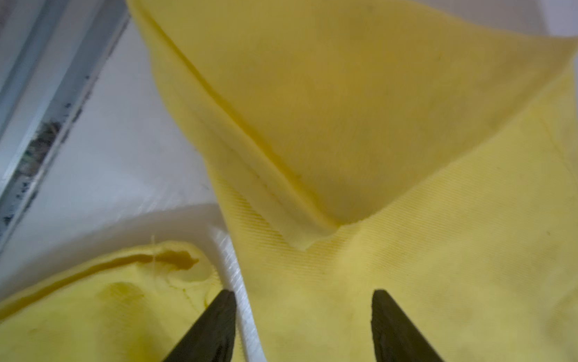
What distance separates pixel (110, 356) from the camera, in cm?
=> Approximately 12.5 centimetres.
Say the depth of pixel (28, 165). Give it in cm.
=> Approximately 12.0 centimetres.
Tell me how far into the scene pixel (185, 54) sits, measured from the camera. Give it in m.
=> Approximately 0.091 metres.
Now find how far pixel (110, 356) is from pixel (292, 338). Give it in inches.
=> Approximately 3.5 inches.
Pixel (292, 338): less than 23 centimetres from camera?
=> Yep.
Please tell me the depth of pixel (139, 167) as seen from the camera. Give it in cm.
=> Approximately 10.5 centimetres.
